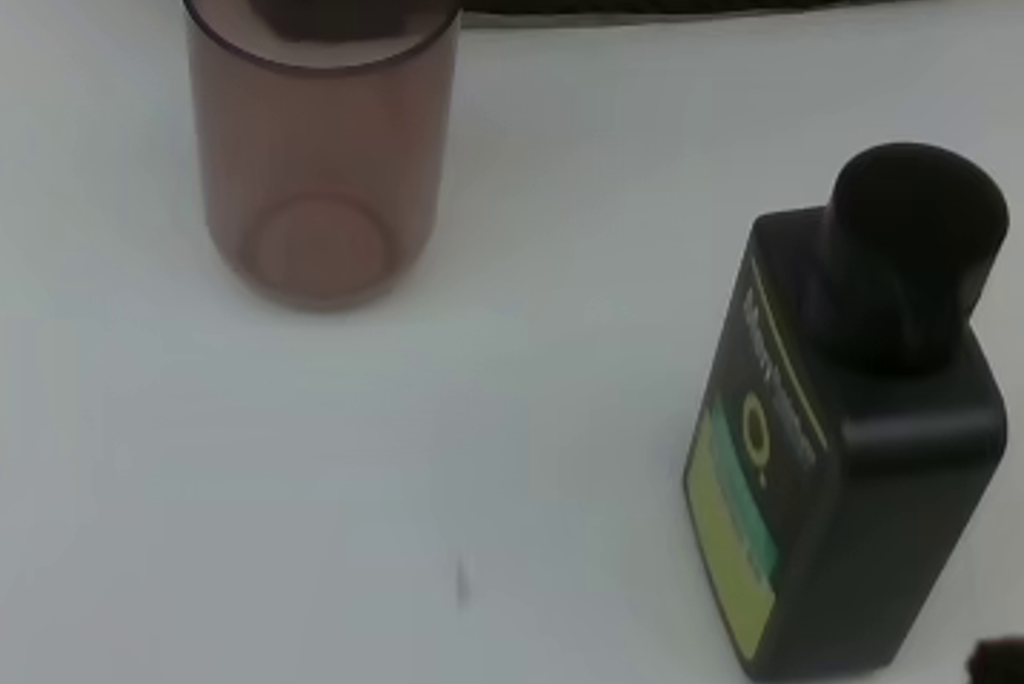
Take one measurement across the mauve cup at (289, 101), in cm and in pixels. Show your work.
Actual size ≈ 6.3 cm
Edge pixels: (197, 111), (450, 86)
Size in pixels = √((450 - 197)² + (111 - 86)²) = 254 px
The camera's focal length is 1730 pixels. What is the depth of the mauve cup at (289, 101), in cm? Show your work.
Depth = focal length · actual size / size in pixels = 1730 · 6.3 / 254 = 42.9 cm
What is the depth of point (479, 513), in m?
0.43
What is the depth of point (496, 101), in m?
0.53
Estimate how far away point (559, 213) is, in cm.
50.0
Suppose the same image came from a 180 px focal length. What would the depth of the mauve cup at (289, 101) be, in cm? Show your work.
Depth = focal length · actual size / size in pixels = 180 · 6.3 / 254 = 4.5 cm
